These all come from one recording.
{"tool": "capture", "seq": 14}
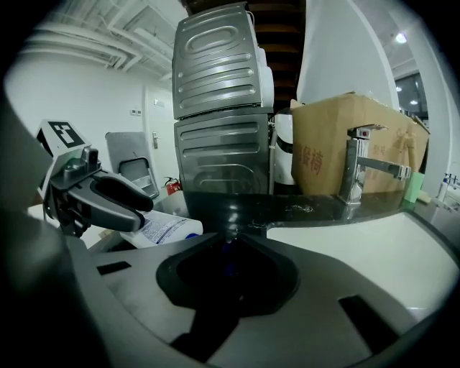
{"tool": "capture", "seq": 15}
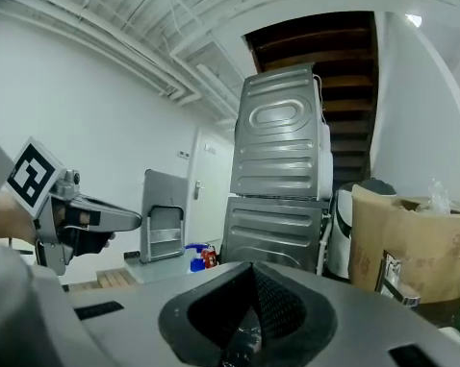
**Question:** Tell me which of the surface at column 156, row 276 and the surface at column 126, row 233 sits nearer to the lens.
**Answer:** the surface at column 156, row 276

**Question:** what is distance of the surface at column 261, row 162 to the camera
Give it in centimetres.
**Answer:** ~74.3 centimeters

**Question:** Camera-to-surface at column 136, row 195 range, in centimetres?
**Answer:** ~172.6 centimeters

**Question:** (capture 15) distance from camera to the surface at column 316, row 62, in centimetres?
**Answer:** ~105.8 centimeters

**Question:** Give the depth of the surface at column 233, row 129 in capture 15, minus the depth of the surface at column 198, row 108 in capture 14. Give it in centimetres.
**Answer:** 248.8 centimeters

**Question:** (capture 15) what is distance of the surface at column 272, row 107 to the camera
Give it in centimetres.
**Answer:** ~76.0 centimeters

